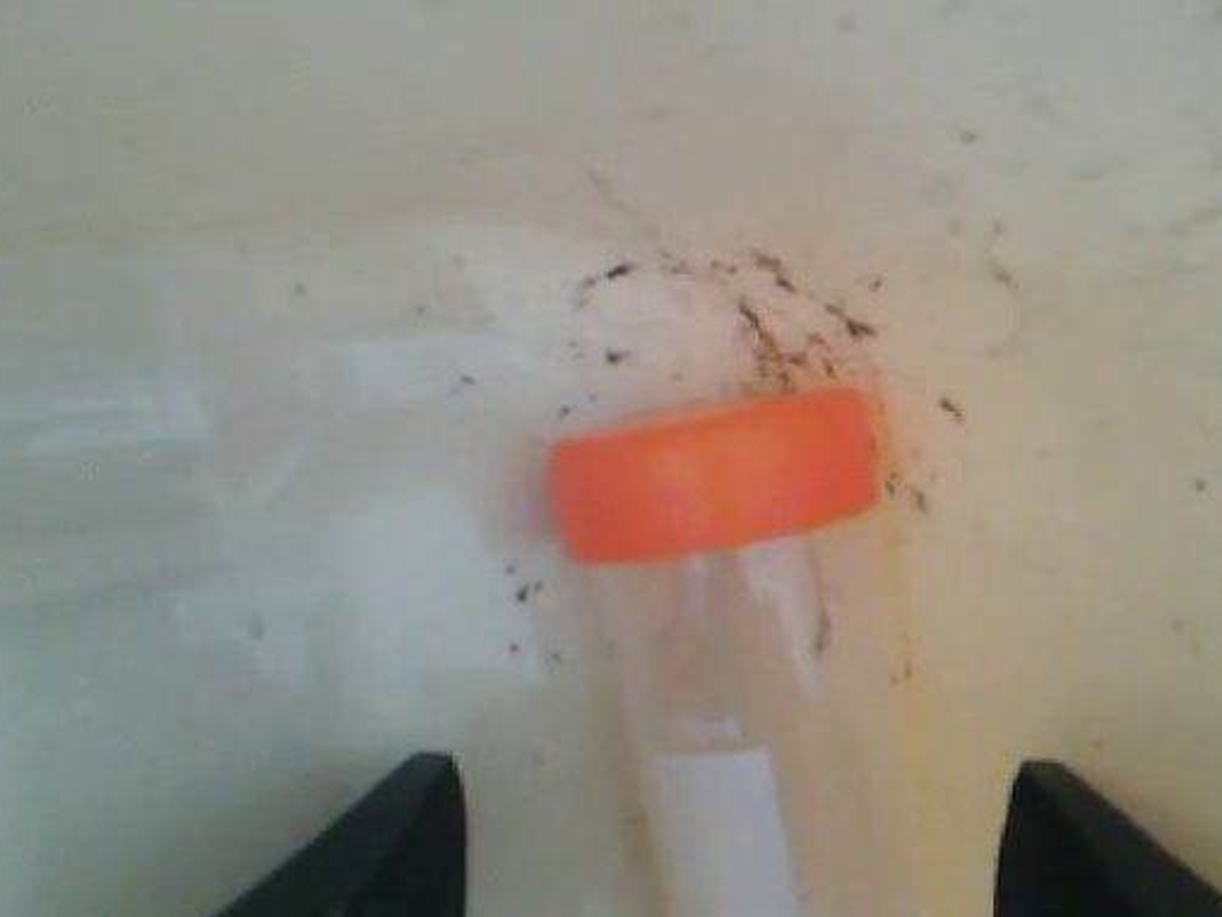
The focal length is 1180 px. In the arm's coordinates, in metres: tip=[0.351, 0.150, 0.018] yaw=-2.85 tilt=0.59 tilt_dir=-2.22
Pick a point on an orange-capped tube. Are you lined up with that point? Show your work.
Orange-capped tube: at (718, 723)
Spot straight below the gripper: (662, 799)
Offset right in the image ≈ 0.007 m
Offset up in the image ≈ 0.008 m
Image right, in the arm's axes = (cos(yaw), sin(yaw)) = (cos(-2.85), sin(-2.85)) = (-0.958, -0.287)
Image up, in the arm's axes = (-sin(yaw), cos(yaw)) = (0.287, -0.958)
Move = offset right × image right + offset up × image up = 0.007 × (-0.958, -0.287) + 0.008 × (0.287, -0.958) = (-0.004, -0.010) m
Goal = tip + move = (0.351, 0.150) + (-0.004, -0.010) = (0.347, 0.140) m
Length of the move = √((-0.004)² + (-0.010)²) = 0.011 m
Lined up (within 0.02 m)? 0.011 < 0.02, so yes
